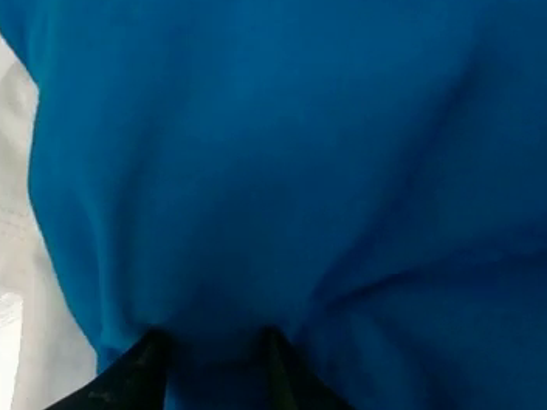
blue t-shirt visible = Yes
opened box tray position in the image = Not found
